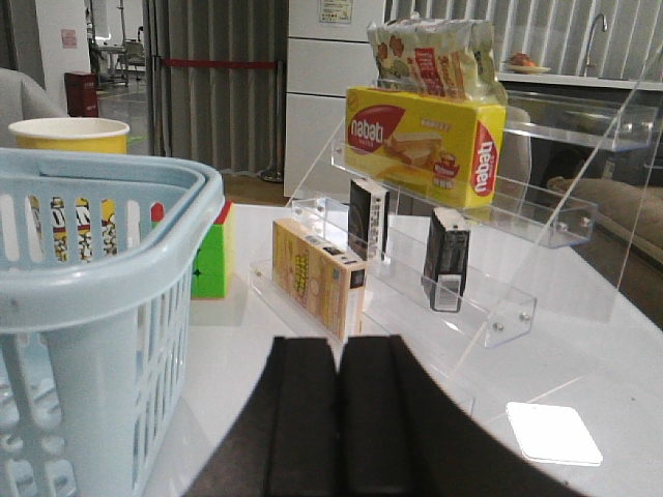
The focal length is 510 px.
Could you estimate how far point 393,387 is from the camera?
0.097 meters

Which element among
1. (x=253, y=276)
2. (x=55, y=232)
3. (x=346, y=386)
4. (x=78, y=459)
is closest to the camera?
(x=346, y=386)

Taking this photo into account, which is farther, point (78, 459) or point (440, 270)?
point (440, 270)

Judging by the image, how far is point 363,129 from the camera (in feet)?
1.883

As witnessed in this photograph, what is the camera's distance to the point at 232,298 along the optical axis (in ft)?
1.960

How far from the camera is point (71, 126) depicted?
1.958ft

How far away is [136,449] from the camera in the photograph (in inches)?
11.81

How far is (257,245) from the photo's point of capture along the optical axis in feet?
2.454

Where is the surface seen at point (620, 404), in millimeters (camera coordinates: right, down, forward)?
(258, 149, 455)

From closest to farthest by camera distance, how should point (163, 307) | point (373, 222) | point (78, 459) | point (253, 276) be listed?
point (78, 459)
point (163, 307)
point (373, 222)
point (253, 276)

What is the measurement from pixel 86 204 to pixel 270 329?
8.74 inches

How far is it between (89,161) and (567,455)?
1.410ft

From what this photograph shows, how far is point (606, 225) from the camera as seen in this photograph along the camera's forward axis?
0.422m

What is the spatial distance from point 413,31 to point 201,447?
42.7 centimetres

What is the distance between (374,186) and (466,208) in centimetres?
9.6

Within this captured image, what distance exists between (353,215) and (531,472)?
46.6 centimetres

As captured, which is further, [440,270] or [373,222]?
[373,222]

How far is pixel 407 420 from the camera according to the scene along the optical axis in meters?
0.085

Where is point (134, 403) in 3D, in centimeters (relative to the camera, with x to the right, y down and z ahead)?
(-10.4, 9.0, 27.6)

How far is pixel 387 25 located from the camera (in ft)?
1.827

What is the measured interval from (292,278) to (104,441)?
1.064ft

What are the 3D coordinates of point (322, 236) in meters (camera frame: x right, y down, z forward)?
(-0.006, 0.000, 0.563)

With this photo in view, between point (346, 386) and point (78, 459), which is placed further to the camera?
point (78, 459)
